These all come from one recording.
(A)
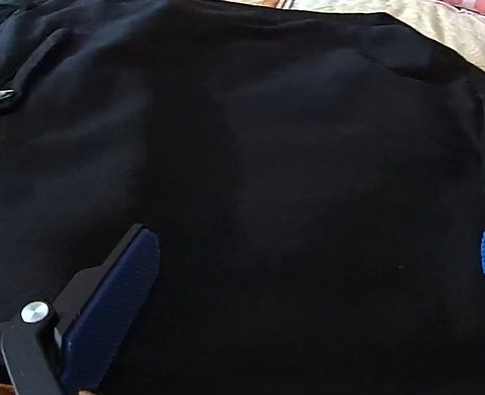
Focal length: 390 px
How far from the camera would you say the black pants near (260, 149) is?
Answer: It's roughly 17.8 cm from the lens.
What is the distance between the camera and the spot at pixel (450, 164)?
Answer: That's 18.3 cm.
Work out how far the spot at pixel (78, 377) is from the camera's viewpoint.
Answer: It's roughly 7.2 cm from the lens.
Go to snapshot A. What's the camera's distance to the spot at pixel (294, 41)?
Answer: Somewhere near 23.4 cm.
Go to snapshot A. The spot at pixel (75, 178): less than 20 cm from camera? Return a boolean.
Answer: True
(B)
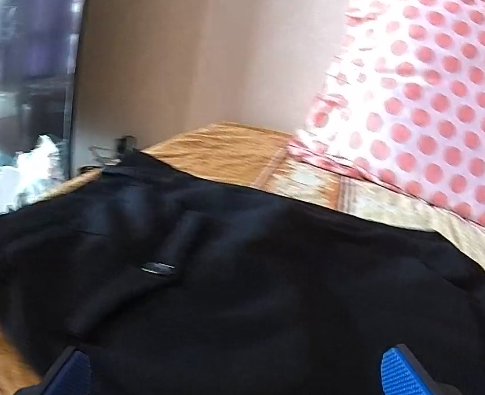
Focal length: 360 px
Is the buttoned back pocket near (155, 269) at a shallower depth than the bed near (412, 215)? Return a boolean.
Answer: True
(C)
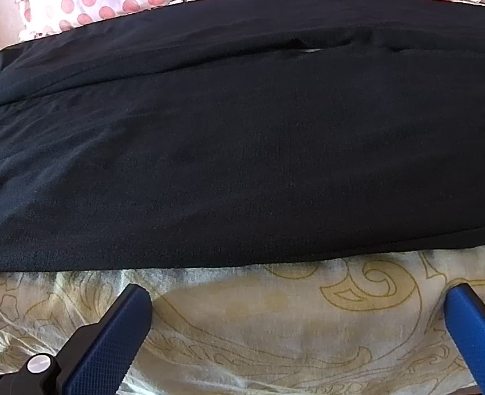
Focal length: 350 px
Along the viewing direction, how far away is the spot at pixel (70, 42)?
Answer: Roughly 38.8 cm.
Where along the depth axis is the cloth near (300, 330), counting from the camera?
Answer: That's 10.6 cm.
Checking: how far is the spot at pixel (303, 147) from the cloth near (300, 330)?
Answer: Approximately 8.4 cm.
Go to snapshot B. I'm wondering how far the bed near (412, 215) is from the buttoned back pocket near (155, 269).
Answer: It comes to 35.8 cm.
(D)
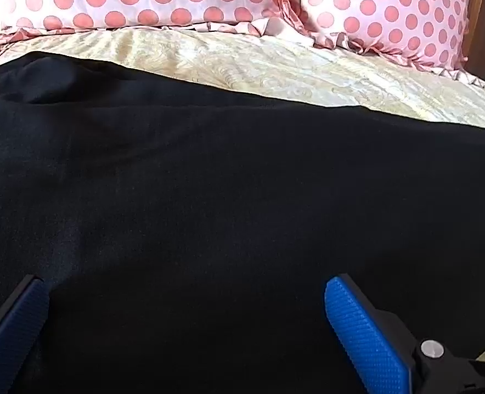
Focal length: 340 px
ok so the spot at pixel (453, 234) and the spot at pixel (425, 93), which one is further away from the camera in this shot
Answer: The spot at pixel (425, 93) is farther.
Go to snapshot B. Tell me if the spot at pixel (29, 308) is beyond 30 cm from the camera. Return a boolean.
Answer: False
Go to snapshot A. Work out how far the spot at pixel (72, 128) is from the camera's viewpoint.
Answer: 15.8 cm.
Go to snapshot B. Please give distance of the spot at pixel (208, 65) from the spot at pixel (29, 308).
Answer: ~63.8 cm
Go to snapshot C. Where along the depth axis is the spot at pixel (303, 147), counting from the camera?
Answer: Approximately 15.9 cm.
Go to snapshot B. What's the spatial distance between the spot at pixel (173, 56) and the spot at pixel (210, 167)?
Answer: 39.9 cm or so.
